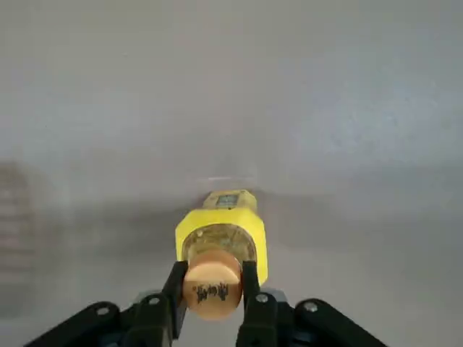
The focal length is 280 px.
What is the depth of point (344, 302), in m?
0.347
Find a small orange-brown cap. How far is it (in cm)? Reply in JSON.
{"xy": [213, 277], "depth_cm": 13.3}
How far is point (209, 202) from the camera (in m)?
0.264
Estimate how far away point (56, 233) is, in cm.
36.6
